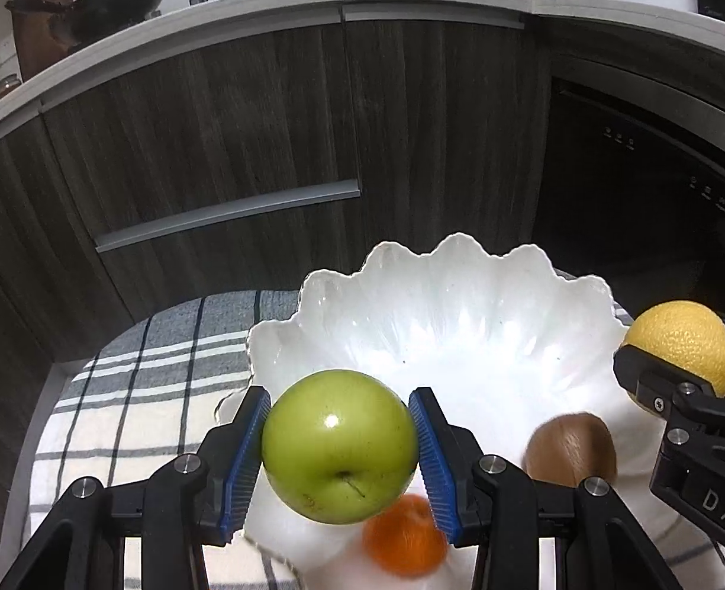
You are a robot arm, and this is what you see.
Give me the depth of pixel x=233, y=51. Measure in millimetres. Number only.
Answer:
485
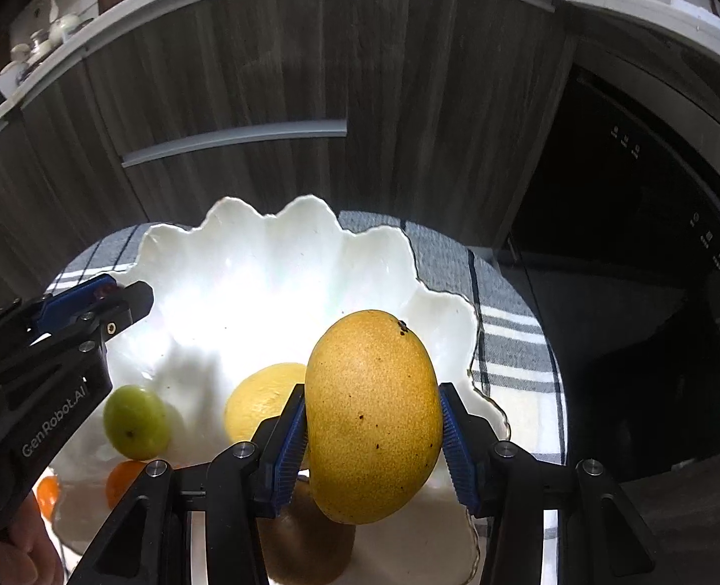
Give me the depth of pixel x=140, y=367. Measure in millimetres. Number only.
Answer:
189
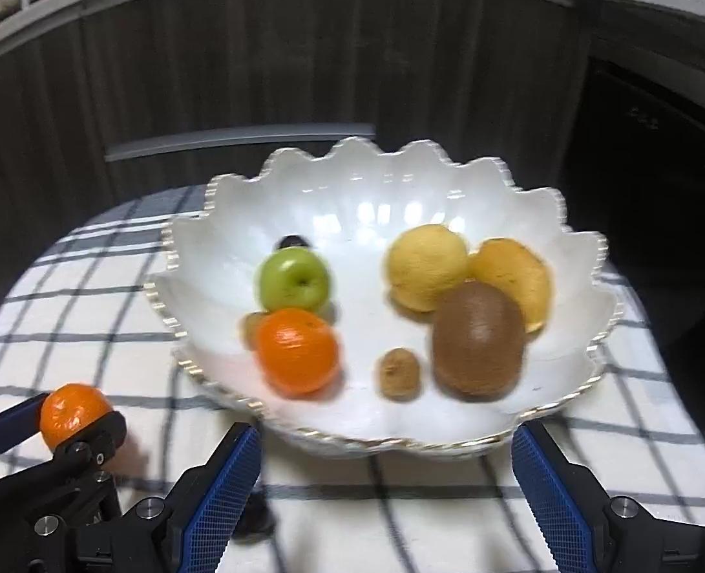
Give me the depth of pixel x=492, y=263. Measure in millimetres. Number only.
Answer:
256
